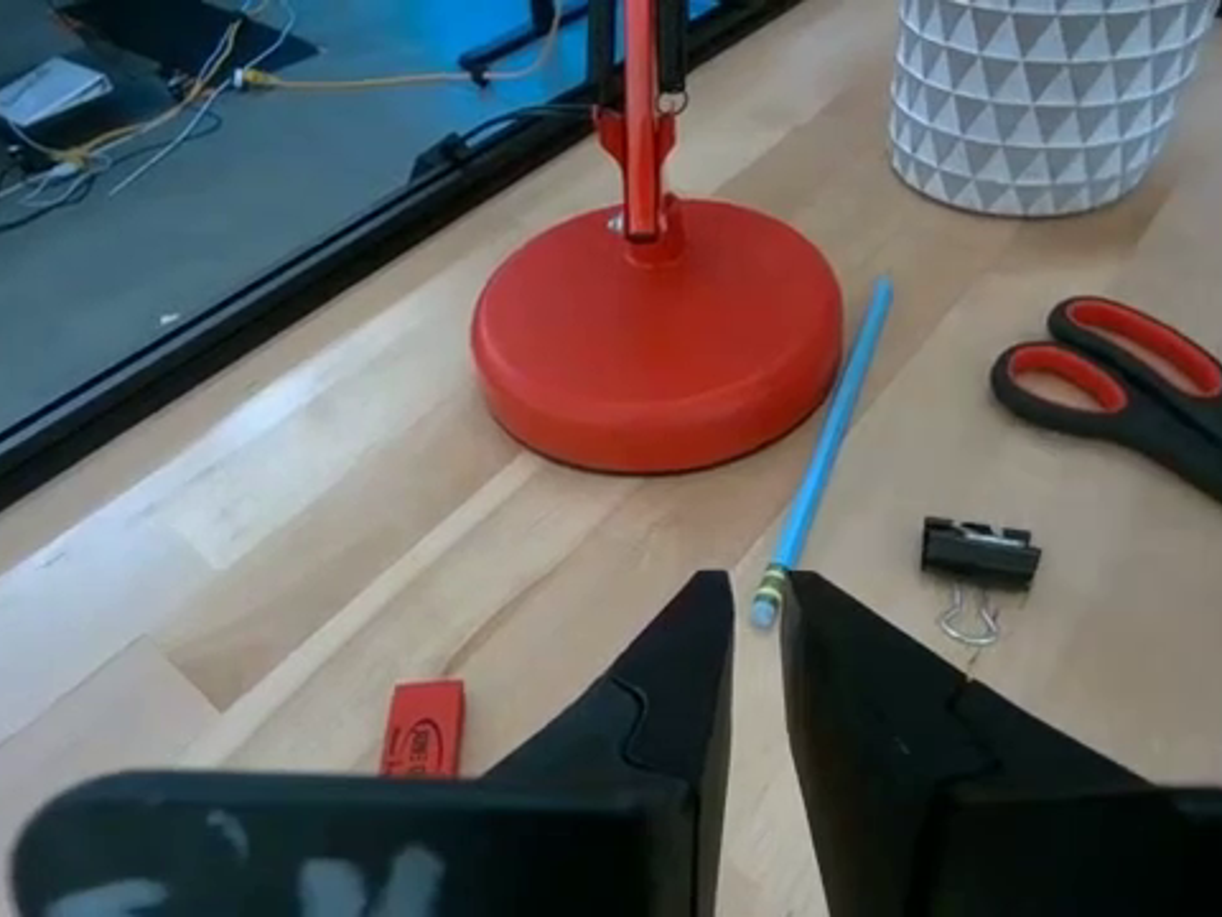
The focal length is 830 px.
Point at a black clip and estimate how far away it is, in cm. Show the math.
Location: (978, 554)
Edges: (922, 547), (1038, 562)
Apparent size = √((1038 − 922)² + (562 − 547)²) = 117 px
Actual size ≈ 3.3 cm
Distance from the camera = focal length × actual size ÷ apparent size = 830 × 3.3 ÷ 117 = 23.4 cm
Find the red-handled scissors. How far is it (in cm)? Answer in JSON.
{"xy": [1134, 383], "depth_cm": 29.2}
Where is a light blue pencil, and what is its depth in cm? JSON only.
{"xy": [831, 436], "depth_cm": 28.9}
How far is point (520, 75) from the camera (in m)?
2.726
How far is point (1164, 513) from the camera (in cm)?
26.3
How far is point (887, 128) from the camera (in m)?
0.450
